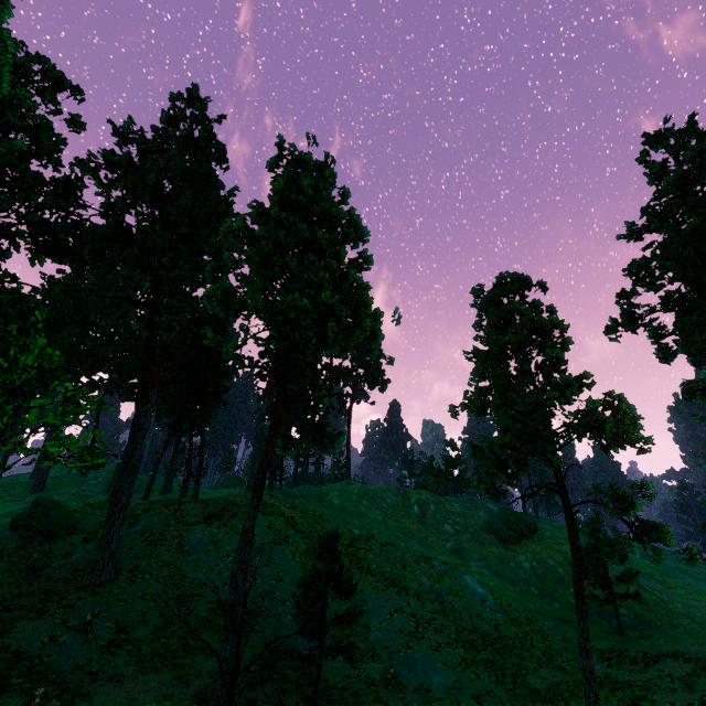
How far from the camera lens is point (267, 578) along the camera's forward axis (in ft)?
70.4

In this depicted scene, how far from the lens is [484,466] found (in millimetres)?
17141

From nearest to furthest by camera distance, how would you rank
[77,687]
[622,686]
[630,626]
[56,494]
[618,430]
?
1. [77,687]
2. [618,430]
3. [622,686]
4. [630,626]
5. [56,494]

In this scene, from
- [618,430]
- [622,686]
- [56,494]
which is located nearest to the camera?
[618,430]

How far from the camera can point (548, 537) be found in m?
42.5

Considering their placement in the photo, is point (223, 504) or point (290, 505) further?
point (290, 505)

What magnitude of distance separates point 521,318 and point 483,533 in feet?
110

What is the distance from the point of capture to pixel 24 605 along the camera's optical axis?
1529cm

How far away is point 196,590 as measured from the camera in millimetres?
18562

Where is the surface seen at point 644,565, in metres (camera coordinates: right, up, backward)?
(40.94, -29.80, -49.53)

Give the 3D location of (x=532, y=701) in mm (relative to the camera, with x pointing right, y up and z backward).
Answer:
(9863, -19149, -19422)

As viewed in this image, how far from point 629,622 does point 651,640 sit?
108 inches

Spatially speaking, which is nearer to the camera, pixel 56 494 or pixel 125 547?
pixel 125 547

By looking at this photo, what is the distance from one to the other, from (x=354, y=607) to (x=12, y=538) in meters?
22.5

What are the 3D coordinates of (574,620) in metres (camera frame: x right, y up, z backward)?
(19.35, -23.41, -30.89)

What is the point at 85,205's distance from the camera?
22.0m

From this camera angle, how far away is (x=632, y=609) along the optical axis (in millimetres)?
31859

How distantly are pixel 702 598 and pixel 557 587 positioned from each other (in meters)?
22.9

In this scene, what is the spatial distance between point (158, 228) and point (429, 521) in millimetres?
41643

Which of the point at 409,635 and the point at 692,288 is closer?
the point at 409,635

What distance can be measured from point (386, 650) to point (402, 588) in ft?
22.7

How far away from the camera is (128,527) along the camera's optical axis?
2362cm

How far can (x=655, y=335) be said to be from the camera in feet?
105
